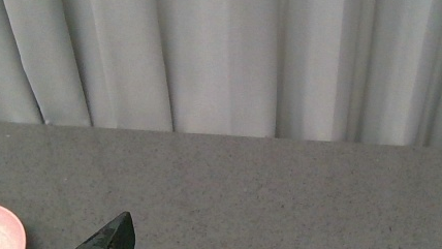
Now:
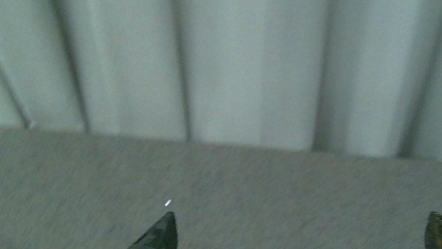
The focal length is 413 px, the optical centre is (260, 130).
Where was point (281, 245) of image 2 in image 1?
[241, 200]
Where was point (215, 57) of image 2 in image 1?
[192, 61]
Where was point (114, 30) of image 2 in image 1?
[113, 41]
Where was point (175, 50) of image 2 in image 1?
[160, 56]
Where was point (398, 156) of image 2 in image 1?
[344, 140]
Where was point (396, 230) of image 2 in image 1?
[332, 189]
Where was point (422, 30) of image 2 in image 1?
[350, 36]
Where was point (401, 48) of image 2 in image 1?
[335, 50]
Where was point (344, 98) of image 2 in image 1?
[297, 93]
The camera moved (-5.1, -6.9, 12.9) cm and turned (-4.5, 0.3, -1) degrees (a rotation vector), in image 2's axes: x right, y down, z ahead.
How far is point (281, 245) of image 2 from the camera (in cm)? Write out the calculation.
Same point in image 1: (241, 200)
Lens distortion: small
With the camera's turn undone = (241, 200) rotated by (4.5, -0.3, 1) degrees = (238, 167)
Shift in y = 167 - 245 = -78 px
Pixels from centre = 167 - 130 = 37 px
Depth = (focal length × move down - pixels from centre × move ahead) / shift = (413 × (-6.9) - 37 × 12.9) / (-78) = (-2849.7 - 477.3) / (-78) = -3327 / (-78) = 42.7 cm
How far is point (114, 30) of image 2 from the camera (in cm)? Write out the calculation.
Same point in image 1: (113, 41)
Lens distortion: small
With the camera's turn undone = (113, 41) rotated by (4.5, -0.3, 1) degrees = (109, 4)
Shift in y = 4 - 30 = -26 px
Pixels from centre = 4 - 130 = -126 px
Depth = (focal length × move down - pixels from centre × move ahead) / shift = (413 × (-6.9) - (-126) × 12.9) / (-26) = (-2849.7 - (-1625.4)) / (-26) = -1224.3 / (-26) = 47.1 cm
